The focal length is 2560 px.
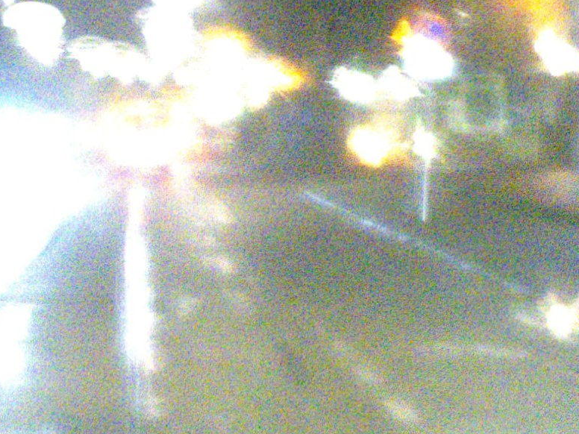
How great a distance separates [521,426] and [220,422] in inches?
67.6

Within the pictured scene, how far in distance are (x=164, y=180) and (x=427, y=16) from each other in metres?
37.6

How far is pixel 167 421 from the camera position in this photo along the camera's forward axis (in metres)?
14.1

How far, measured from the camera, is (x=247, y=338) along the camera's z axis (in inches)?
788

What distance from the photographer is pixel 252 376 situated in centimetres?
1703

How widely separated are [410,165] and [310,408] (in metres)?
25.7

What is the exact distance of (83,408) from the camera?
48.1 ft

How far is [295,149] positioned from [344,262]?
193 centimetres

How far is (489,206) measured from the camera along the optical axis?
40.3m

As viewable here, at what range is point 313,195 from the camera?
40.4m

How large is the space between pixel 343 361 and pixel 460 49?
2300 centimetres

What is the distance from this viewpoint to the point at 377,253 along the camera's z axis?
4042 cm

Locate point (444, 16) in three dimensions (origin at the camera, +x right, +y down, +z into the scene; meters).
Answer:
(2.43, -3.14, 40.33)

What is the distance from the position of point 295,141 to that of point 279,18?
1954 mm

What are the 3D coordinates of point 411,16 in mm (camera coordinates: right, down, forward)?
(1916, -3144, 40342)

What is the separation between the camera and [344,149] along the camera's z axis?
40418mm

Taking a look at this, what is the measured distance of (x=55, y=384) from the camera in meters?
15.5

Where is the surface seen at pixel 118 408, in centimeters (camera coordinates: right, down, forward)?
(-98, 109, 1467)
